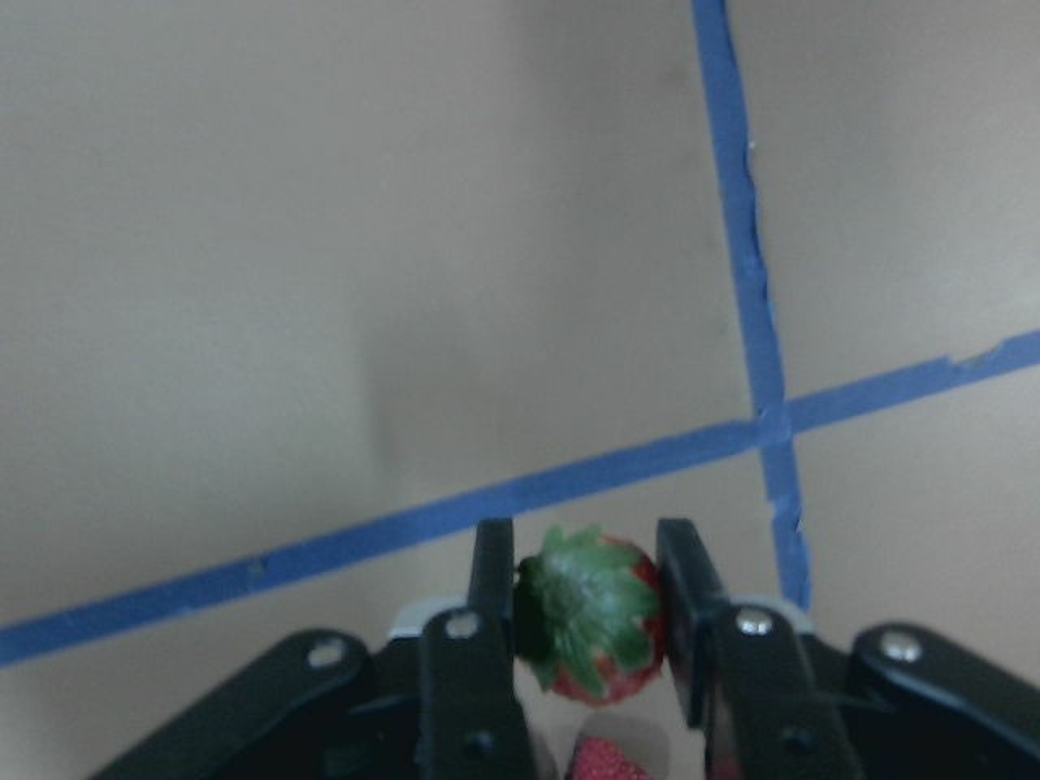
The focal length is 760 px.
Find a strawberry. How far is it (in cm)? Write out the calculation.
Location: (587, 593)
Endpoints: (589, 528), (589, 702)
Apparent size = 702 − 528 = 174 px
Actual size ≈ 3.2 cm
Depth = focal length × actual size / apparent size = 760 × 3.2 / 174 = 14.0 cm
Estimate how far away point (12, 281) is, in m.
0.165
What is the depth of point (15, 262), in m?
0.164
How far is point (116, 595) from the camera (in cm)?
18.3
